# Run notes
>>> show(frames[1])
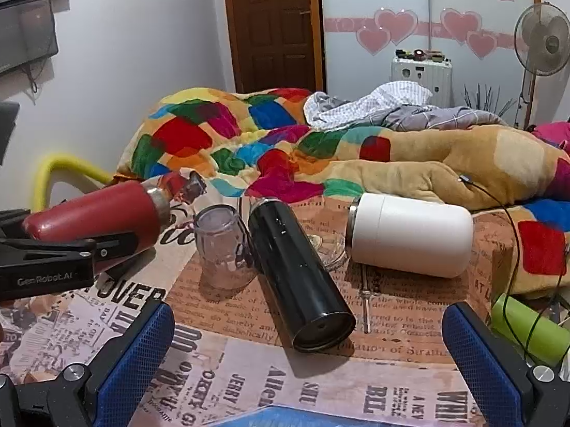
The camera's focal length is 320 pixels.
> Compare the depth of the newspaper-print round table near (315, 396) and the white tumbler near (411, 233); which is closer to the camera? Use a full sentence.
Comparing the newspaper-print round table near (315, 396) with the white tumbler near (411, 233), the nearer to the camera is the newspaper-print round table.
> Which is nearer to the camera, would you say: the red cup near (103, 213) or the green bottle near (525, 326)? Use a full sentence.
Looking at the red cup near (103, 213) and the green bottle near (525, 326), the camera sits closer to the red cup.
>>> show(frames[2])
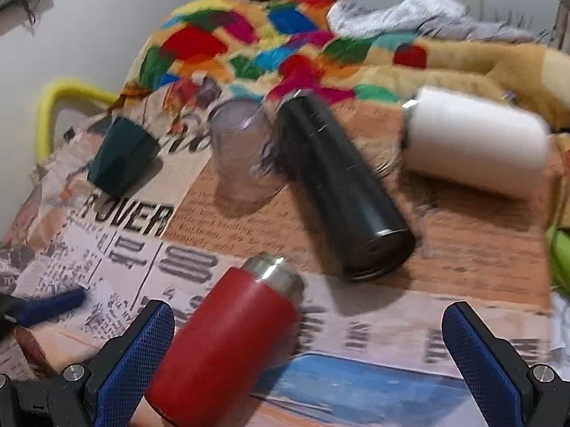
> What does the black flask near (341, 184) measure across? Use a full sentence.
The real width of the black flask near (341, 184) is roughly 56 millimetres.
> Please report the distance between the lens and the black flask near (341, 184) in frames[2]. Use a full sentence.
From the lens, the black flask near (341, 184) in frames[2] is about 235 millimetres away.
